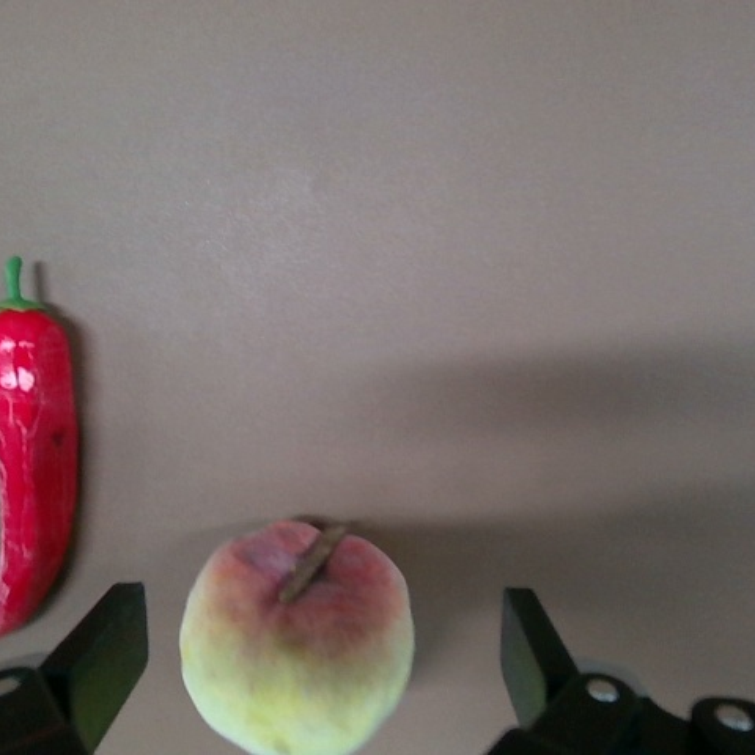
<question>how far is the hand from the peach at 296,633 at the finger tips</question>
<answer>about 3.1cm</answer>
